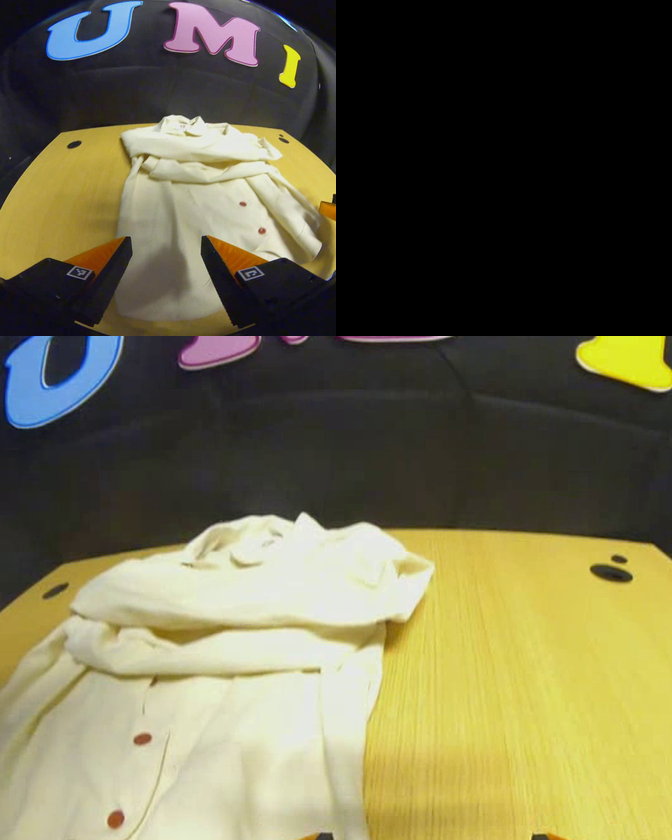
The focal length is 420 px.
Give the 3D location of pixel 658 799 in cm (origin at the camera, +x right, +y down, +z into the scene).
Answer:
(18.8, 13.4, 15.2)

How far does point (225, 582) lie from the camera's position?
0.398m

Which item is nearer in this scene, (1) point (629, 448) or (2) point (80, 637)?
(2) point (80, 637)

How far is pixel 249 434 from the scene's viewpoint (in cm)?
54.2

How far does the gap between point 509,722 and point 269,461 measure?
50.2 cm

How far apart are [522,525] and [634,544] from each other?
0.612 ft

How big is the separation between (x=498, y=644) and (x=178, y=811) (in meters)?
0.284

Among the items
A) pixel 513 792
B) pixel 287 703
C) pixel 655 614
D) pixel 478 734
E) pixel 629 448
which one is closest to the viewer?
pixel 513 792

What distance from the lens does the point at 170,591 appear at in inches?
14.91

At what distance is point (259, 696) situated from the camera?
293 mm

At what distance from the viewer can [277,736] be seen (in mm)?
248

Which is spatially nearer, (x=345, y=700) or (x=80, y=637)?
(x=345, y=700)

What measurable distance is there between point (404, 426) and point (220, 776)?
19.39 inches

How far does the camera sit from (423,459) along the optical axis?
529 millimetres

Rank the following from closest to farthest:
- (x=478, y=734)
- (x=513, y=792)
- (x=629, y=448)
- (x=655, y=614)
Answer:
(x=513, y=792) → (x=478, y=734) → (x=655, y=614) → (x=629, y=448)

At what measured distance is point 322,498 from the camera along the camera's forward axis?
23.45 inches

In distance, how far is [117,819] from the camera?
20.0cm

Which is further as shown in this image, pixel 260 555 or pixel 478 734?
pixel 260 555

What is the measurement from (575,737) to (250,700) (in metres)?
0.233

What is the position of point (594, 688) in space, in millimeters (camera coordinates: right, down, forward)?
(193, 80, 253)

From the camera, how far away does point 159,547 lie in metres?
0.706

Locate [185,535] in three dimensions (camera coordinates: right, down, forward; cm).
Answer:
(-26.7, -11.3, 68.2)

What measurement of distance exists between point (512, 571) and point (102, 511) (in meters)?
0.701
